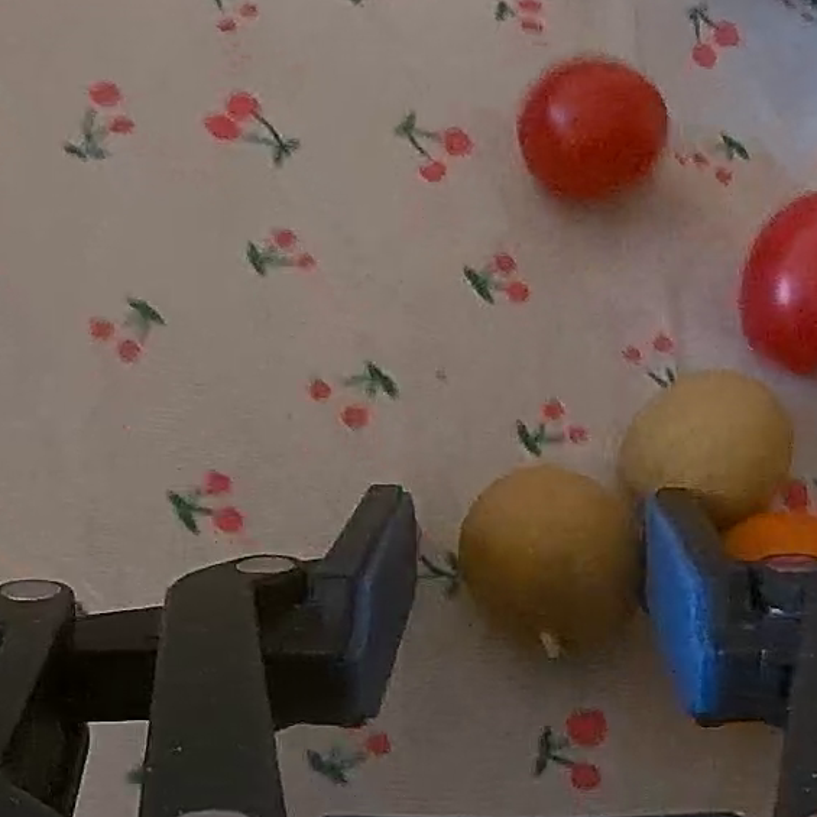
If this photo were printed and then turned round through a full circle, which side would the red tomato at column 592, row 130 be on, left or right?
Answer: right
Placing a thin print of this photo face down on a lightbox and looking down through the paper, which side would the red tomato at column 592, row 130 appear on: left or right?
Answer: left
